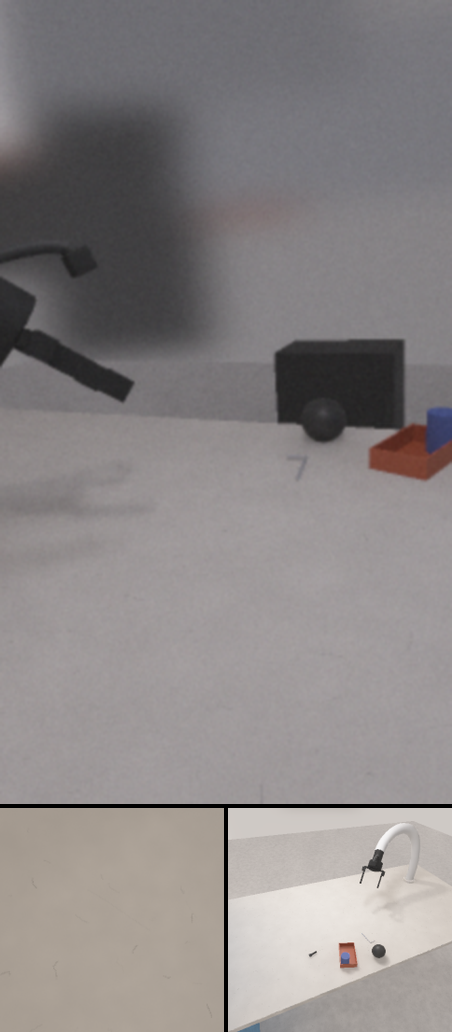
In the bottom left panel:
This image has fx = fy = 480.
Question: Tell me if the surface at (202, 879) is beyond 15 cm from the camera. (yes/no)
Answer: Yes

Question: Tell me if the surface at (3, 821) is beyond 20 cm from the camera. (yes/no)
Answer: Yes

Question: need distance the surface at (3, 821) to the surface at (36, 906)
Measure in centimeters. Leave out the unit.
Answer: 6.7

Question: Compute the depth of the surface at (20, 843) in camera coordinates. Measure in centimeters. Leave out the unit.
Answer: 32.5

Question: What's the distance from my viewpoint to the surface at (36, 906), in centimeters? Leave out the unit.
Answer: 30.8

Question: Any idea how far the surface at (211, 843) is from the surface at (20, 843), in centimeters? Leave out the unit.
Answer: 13.1

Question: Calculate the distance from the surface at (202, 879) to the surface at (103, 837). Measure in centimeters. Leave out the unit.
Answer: 7.2

